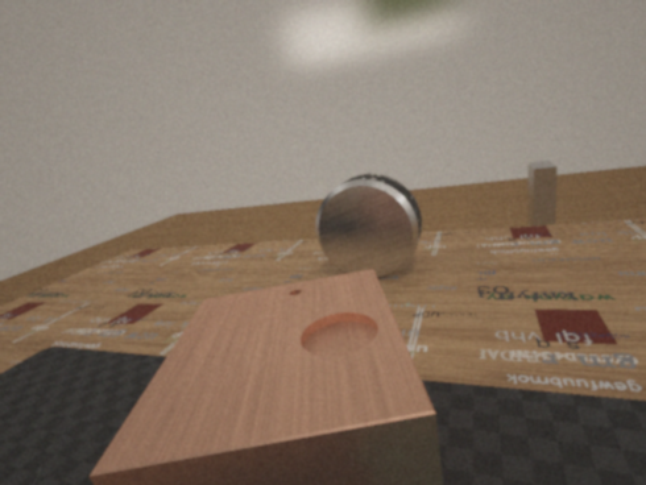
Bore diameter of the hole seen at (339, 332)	26 millimetres
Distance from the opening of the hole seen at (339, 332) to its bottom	4 millimetres
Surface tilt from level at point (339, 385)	0°
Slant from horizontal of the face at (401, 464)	90°
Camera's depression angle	17°
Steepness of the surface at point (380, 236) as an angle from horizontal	90°
